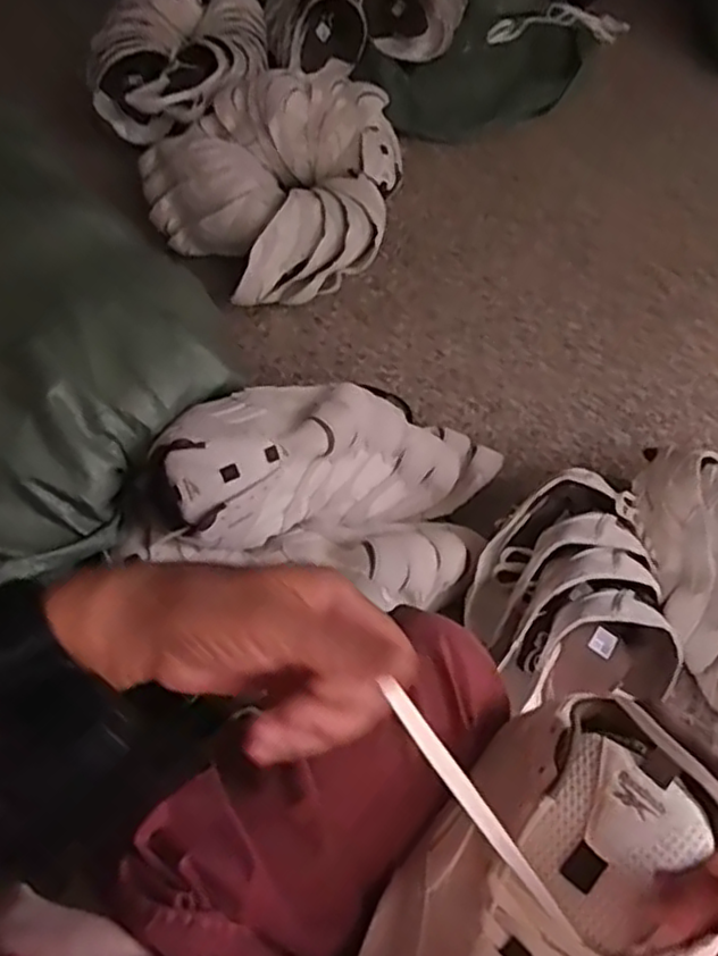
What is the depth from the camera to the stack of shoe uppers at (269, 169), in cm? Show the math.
Edge pixels: (140, 172), (401, 172)
Real span parallel to the image plane ~ 40.5 cm
Apparent span = 401 - 140 = 261 px
Focal length ~ 750 px
Depth = focal length * real span / apparent span = 750 * 40.5 / 261 = 116.4 cm
